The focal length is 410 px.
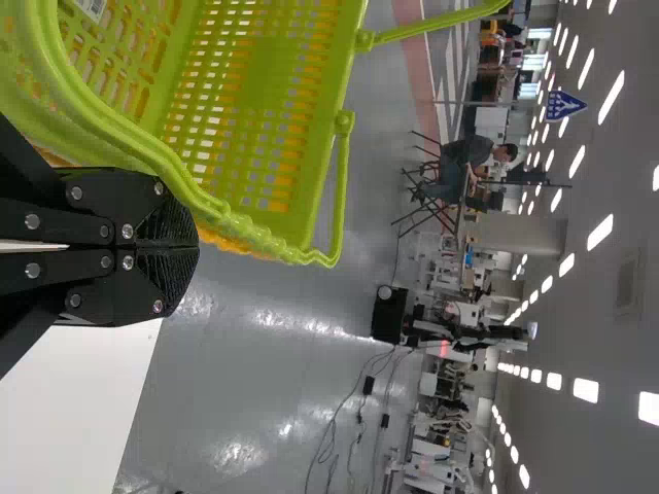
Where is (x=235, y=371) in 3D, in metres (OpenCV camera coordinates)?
(-0.477, 0.612, 1.954)

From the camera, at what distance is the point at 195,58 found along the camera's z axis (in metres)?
0.406

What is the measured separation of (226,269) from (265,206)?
1493 mm

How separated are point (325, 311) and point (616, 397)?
3763 mm

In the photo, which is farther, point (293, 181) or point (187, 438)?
point (187, 438)

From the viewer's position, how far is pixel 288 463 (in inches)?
107.90

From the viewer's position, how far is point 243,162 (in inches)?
14.48

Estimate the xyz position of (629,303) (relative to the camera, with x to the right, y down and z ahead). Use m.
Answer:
(3.351, 0.665, 4.558)

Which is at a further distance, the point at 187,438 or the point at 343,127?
the point at 187,438

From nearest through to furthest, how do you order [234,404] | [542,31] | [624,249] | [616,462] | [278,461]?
[234,404] → [278,461] → [616,462] → [624,249] → [542,31]

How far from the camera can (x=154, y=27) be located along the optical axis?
0.384 m

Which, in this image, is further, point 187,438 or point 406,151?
point 406,151

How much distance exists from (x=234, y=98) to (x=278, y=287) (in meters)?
1.914

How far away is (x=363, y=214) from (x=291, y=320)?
138.4 cm

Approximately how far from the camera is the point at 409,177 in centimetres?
471.5

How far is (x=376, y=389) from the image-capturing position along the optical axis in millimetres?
4974

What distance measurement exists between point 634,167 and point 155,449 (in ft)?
19.407

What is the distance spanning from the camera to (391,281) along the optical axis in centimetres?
491.2

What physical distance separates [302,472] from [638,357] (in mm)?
3639

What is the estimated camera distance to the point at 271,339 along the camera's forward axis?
2.253 meters

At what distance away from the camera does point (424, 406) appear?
28.031 feet

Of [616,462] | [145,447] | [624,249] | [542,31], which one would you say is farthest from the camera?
[542,31]

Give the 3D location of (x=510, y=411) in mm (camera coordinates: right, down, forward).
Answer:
(3850, 3656, 8811)
